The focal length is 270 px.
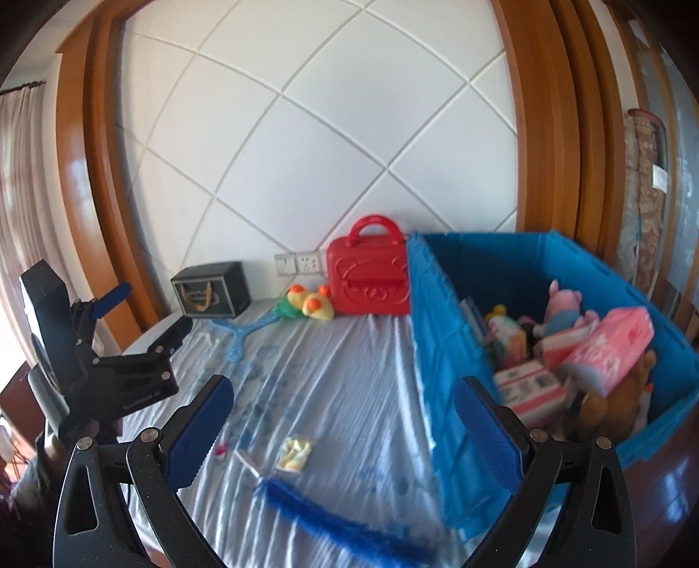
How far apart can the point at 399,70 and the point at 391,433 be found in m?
0.947

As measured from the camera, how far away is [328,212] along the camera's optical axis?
2.663ft

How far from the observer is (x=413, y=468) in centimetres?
40.9

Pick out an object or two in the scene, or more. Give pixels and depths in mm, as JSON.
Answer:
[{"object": "cloth-covered bench", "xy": [341, 375], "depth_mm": 648}]

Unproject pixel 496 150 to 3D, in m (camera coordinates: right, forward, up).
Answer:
(0.488, 0.665, 0.469)

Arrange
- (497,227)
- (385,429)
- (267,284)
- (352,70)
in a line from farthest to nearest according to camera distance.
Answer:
1. (267,284)
2. (497,227)
3. (352,70)
4. (385,429)

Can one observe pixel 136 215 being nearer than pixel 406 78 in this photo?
No

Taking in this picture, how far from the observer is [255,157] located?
0.727m

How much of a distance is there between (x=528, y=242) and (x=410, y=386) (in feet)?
1.516

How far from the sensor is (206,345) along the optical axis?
0.811 m

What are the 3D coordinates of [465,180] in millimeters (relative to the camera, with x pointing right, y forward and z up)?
(385, 730, 369)

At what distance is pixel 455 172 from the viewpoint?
2.364 ft

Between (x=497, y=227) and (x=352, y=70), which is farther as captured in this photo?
(x=497, y=227)

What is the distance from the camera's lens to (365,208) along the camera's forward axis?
2.624 feet

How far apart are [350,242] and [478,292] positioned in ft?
1.228

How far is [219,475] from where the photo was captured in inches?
16.43

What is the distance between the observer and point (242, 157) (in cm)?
72.5

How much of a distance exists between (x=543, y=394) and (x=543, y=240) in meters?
0.469
